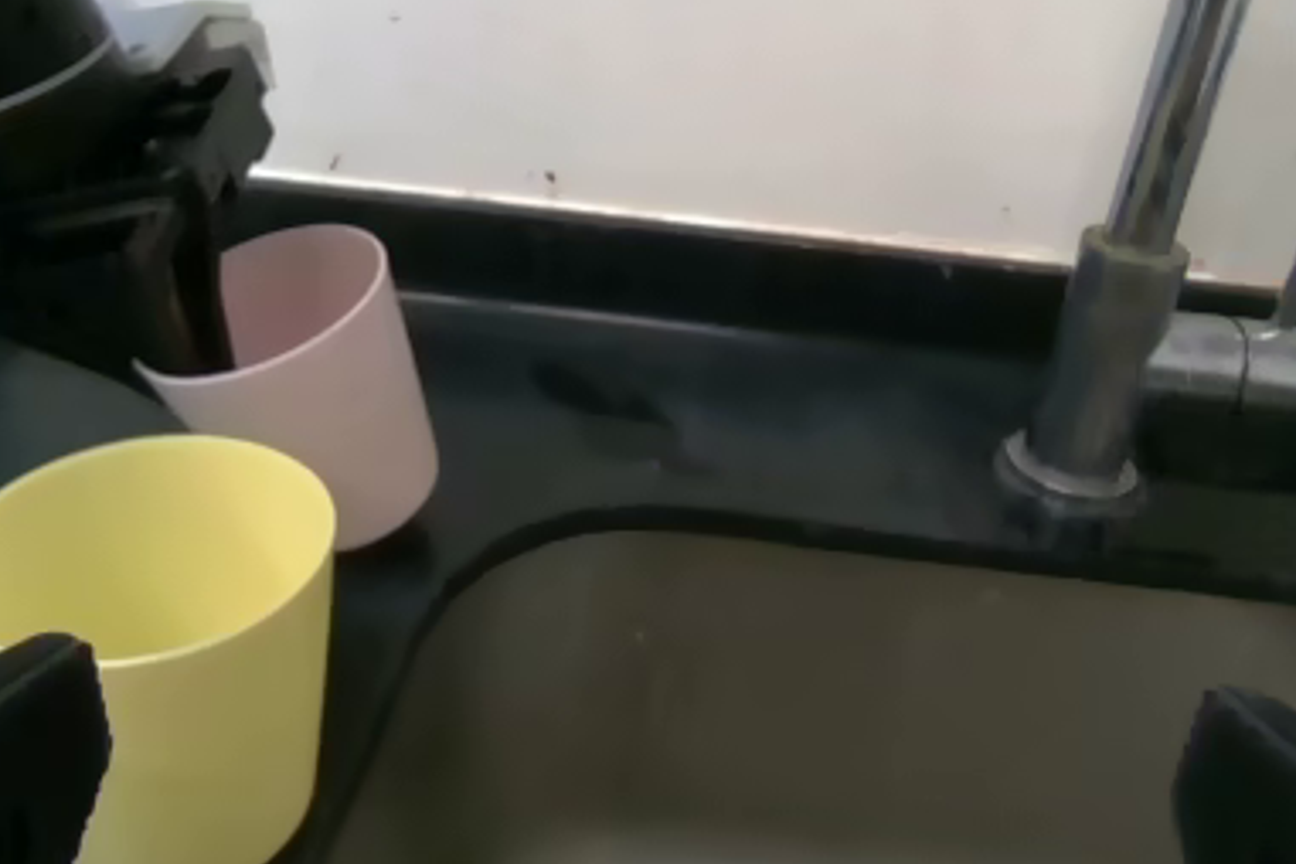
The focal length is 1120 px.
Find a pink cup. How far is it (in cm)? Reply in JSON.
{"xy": [318, 399], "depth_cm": 29.7}
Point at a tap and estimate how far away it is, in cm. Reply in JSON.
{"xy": [1216, 355], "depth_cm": 40.4}
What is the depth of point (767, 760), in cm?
43.2
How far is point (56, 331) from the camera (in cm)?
28.4
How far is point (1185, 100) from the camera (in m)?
0.362
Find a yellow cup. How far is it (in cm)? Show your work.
Location: (151, 545)
Edges: (85, 453), (281, 846)
Size in pixels = sqrt((281 - 85)^2 + (846 - 453)^2) = 439 px
Actual size ≈ 9.8 cm
Distance from the camera = focal length * actual size / size in pixels = 1120 * 9.8 / 439 = 25.0 cm
